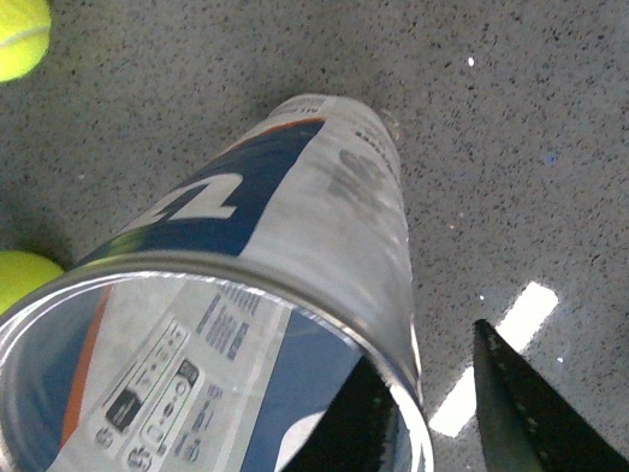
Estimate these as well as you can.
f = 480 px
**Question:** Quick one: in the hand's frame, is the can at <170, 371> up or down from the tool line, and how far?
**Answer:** Down 36 millimeters

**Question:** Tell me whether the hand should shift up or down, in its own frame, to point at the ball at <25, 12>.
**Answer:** Up

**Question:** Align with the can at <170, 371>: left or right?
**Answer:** Left

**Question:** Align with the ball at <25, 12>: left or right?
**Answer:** Left

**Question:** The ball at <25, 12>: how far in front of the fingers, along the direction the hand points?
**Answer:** 166 millimeters

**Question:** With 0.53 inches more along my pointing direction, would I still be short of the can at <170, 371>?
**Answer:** Yes

